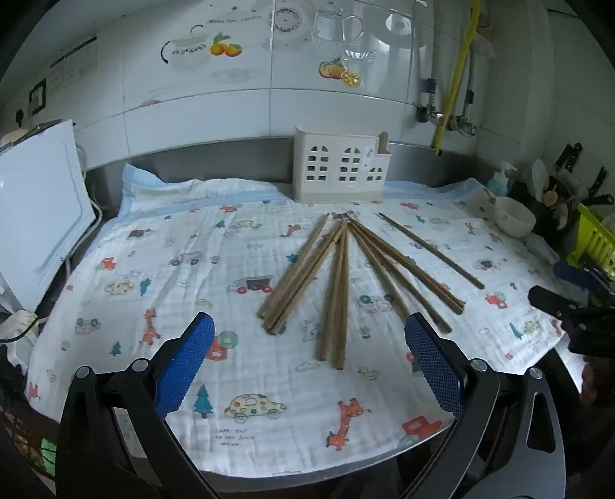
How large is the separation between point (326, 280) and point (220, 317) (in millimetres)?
134

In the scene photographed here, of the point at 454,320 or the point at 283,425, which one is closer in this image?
the point at 283,425

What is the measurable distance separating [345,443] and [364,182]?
433mm

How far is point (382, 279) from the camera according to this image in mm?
297

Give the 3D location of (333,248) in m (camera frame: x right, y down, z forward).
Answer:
(0.035, 0.000, 0.346)

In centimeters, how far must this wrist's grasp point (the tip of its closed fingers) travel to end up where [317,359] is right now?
10.4

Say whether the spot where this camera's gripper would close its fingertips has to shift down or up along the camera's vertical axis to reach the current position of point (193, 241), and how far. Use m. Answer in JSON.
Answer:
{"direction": "up", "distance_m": 0.046}

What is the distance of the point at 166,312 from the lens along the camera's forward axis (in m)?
0.229

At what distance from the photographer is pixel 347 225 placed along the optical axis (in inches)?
15.55

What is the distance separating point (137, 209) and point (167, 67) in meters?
0.312

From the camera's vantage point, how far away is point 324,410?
165mm

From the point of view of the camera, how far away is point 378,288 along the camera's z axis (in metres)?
0.284

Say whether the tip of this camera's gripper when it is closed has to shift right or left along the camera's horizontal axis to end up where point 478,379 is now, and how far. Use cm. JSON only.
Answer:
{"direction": "right", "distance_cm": 5.6}

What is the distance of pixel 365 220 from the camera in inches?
16.22

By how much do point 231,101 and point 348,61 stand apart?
0.264 m

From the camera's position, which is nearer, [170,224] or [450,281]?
[450,281]

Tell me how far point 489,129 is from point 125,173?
0.984 metres

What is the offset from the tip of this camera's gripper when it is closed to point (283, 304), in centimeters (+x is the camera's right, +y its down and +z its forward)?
(-2.8, 2.7, 12.2)

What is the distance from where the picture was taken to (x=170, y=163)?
1.373ft

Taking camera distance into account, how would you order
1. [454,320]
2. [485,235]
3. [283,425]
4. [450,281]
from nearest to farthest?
[283,425] < [454,320] < [450,281] < [485,235]

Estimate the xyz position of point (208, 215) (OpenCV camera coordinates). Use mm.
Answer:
(-183, -59, 401)

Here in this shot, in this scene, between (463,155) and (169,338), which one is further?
(463,155)

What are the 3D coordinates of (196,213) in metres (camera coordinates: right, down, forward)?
(-0.213, -0.064, 0.406)

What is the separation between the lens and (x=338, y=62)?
38.8 cm

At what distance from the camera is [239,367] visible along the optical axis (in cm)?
19.2

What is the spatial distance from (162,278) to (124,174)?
11.14 inches

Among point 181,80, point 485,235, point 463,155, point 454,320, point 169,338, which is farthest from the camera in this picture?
point 463,155
